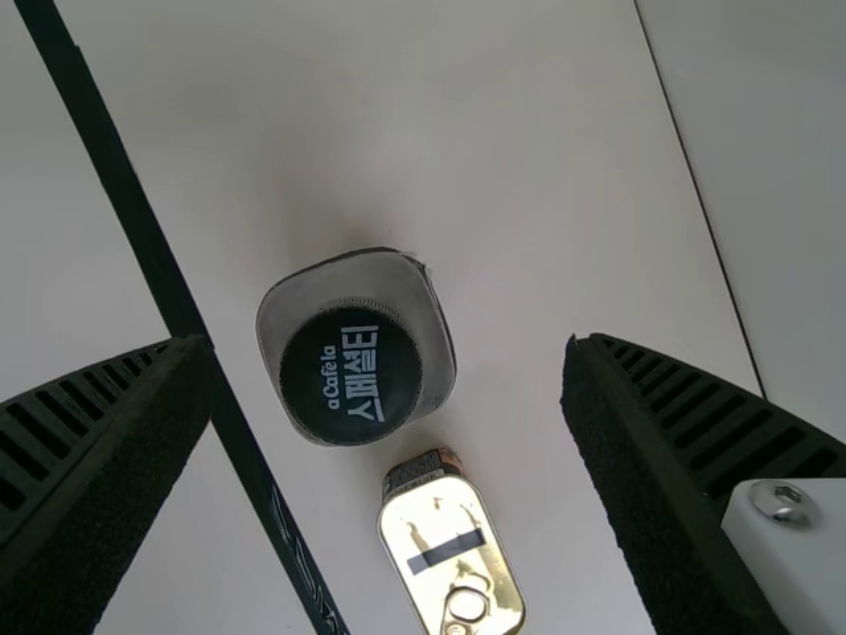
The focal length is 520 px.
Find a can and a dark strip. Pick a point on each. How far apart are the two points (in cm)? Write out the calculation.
Can: pixel (436, 529), depth: about 27.1 cm
Dark strip: pixel (468, 541), depth: about 27.3 cm
Gap across the image: about 1.8 cm
Depth gap = 27.3 - 27.1 = 0.2 cm
Straight-line distance = sqrt(gap across the image^2 + depth gap^2) = sqrt(1.8^2 + 0.2^2) = 1.8 cm
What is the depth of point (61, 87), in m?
0.278
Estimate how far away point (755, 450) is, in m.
0.073
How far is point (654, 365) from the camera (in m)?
0.098
